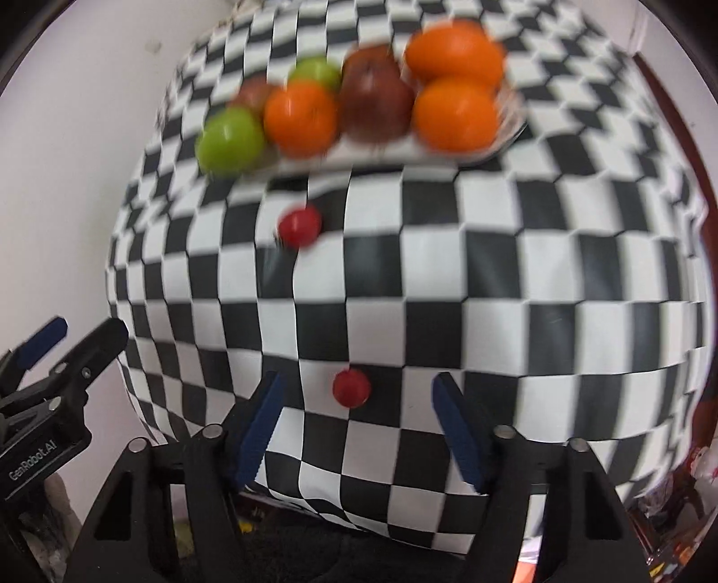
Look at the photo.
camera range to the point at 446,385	9.9 cm.
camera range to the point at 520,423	13.4 cm.
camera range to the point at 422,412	16.1 cm.
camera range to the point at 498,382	14.2 cm.
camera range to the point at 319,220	18.2 cm.
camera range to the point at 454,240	15.6 cm.
